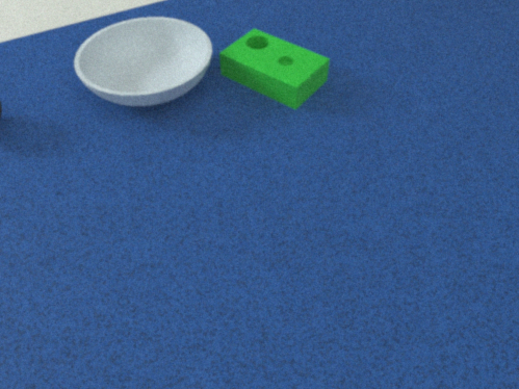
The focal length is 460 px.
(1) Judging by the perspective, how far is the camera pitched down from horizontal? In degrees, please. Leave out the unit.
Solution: 51
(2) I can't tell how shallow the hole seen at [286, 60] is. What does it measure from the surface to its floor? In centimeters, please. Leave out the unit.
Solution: 0.4
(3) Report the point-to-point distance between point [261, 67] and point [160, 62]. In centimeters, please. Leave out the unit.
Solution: 8.0
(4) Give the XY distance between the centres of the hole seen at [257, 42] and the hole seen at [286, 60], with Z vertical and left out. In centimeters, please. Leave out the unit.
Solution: 3.0
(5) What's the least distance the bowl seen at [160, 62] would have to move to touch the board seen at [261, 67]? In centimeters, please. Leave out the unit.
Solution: 0.6
